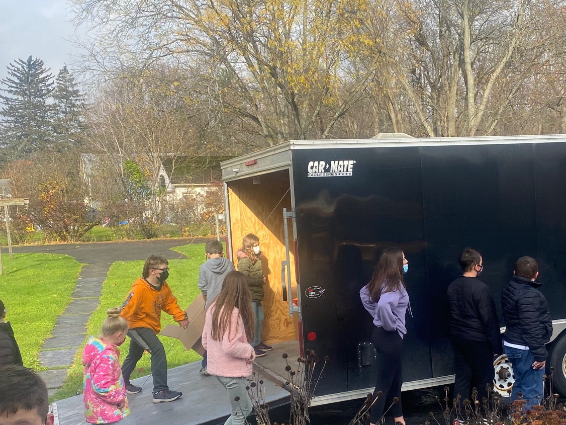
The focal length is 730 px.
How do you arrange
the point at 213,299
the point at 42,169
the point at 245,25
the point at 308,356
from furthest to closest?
the point at 42,169 > the point at 245,25 > the point at 213,299 > the point at 308,356

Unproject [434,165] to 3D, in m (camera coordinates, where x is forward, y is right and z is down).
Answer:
(6.95, 1.45, -0.46)

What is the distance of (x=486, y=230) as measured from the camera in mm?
7097

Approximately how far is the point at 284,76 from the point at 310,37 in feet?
4.37

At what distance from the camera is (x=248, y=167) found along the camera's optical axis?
8073 millimetres

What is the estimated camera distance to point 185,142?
40.5 m

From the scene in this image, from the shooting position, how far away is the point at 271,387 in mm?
7475

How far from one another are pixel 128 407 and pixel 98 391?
206cm

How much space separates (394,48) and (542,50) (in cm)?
450

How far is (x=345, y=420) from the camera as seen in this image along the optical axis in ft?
24.5

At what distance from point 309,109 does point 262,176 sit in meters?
14.2

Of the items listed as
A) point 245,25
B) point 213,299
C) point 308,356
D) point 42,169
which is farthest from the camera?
point 42,169

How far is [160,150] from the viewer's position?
4122 centimetres

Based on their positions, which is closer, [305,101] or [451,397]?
[451,397]

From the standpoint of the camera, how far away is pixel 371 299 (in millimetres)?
6364

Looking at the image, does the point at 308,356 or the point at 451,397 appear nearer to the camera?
the point at 308,356

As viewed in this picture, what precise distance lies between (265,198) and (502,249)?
3503 mm

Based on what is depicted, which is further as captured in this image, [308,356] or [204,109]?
[204,109]

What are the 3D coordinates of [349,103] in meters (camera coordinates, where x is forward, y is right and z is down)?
(23.31, 2.13, -3.45)

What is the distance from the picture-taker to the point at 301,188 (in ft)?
21.2

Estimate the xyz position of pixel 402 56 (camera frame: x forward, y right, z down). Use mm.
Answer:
(22817, 3752, -4852)

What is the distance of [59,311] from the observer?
51.7ft

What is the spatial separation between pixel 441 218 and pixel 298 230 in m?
1.48
